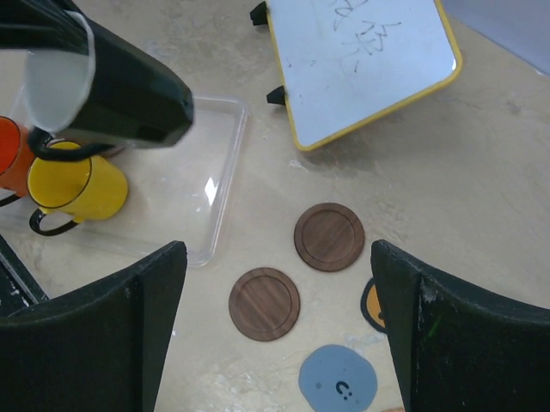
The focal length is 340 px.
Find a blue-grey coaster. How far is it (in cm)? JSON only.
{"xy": [337, 381], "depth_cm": 39.7}
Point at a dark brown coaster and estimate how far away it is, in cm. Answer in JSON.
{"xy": [264, 298], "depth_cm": 42.6}
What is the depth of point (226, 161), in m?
0.481
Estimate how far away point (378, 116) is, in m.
0.383
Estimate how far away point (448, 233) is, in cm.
42.8
